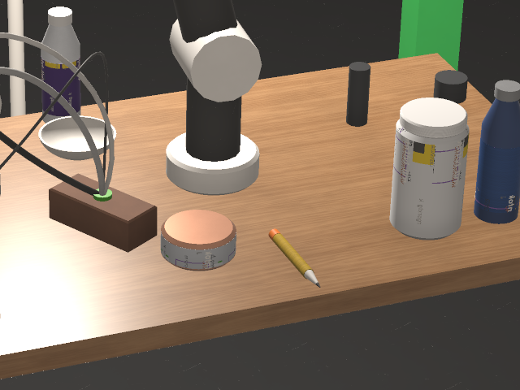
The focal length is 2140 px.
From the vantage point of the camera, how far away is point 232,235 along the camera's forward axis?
2.397 metres

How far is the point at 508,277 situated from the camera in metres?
2.443

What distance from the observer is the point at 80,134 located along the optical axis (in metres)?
2.652

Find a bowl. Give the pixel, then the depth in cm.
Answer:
(71,138), 264.6 cm

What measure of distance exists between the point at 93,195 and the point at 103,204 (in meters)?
0.018

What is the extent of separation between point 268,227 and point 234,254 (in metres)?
0.085

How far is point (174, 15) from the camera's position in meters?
4.836

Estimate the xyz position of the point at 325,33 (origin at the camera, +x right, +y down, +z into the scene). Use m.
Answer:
(0.146, -0.359, 4.774)

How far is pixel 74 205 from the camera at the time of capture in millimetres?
2445

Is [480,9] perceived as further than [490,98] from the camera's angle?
Yes

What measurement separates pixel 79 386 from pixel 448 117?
130.0 centimetres

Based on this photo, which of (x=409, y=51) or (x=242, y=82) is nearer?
(x=242, y=82)

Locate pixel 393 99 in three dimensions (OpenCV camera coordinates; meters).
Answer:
(0.173, -0.124, 2.779)

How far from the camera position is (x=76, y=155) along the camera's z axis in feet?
8.460

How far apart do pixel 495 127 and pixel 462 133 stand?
5.3cm

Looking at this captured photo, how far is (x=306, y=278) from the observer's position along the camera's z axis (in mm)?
2377

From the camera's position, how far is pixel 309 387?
355.6 centimetres

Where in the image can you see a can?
(198, 240)

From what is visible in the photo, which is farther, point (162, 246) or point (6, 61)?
point (6, 61)
